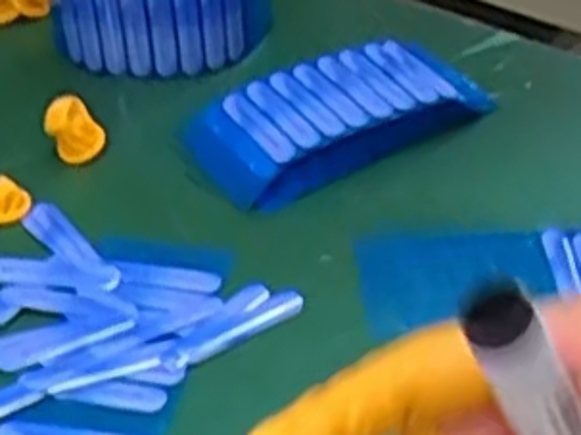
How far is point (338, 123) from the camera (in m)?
0.473
